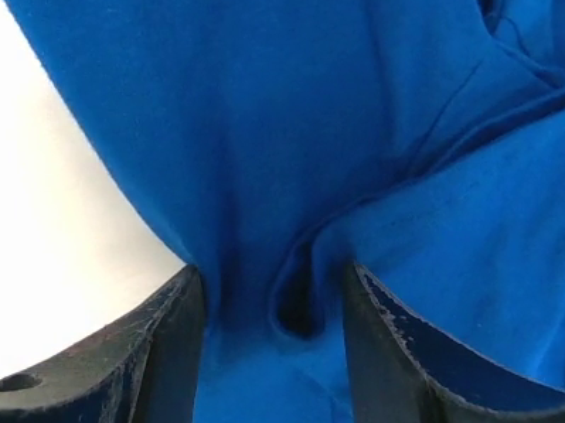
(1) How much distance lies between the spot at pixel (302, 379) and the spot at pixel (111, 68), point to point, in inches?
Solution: 4.1 in.
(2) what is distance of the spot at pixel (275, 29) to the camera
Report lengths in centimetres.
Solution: 12.4 cm.
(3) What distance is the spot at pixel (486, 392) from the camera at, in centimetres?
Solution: 7.0 cm.
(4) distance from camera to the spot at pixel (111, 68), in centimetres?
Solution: 11.3 cm.
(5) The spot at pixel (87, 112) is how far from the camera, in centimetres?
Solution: 11.5 cm.
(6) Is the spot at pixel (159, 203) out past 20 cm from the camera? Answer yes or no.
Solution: No.
